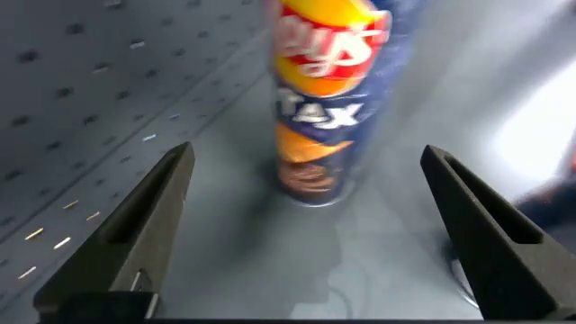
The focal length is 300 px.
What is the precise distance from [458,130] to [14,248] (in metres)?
0.353

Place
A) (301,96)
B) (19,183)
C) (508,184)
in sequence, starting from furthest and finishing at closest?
(508,184) > (19,183) > (301,96)

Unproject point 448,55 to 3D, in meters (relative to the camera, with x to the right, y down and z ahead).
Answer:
(0.173, -0.120, 0.313)

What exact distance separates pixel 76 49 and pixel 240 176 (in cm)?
13.7

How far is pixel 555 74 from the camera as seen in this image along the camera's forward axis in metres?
0.293

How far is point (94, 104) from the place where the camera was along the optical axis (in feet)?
0.620

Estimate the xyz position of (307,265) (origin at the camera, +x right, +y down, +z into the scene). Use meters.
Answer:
(0.014, 0.071, 0.210)

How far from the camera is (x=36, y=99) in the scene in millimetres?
161

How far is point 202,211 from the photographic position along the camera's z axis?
0.234 meters

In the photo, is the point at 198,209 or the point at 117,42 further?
the point at 198,209

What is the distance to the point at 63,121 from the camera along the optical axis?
17.9 cm

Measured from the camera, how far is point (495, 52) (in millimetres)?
312

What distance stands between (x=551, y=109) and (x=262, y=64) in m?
0.277

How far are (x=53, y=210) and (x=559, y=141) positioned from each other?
0.404 m

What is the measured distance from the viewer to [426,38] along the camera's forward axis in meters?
0.327

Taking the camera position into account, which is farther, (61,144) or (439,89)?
(439,89)

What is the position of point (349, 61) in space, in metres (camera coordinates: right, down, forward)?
(0.024, -0.040, 0.113)

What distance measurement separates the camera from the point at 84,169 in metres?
0.205

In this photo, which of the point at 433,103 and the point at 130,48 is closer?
the point at 130,48

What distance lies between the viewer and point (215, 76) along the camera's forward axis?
10.21 inches

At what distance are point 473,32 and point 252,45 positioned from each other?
9.95 inches

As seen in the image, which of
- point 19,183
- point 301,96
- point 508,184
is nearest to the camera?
point 301,96

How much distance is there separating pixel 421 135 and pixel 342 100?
0.533 feet
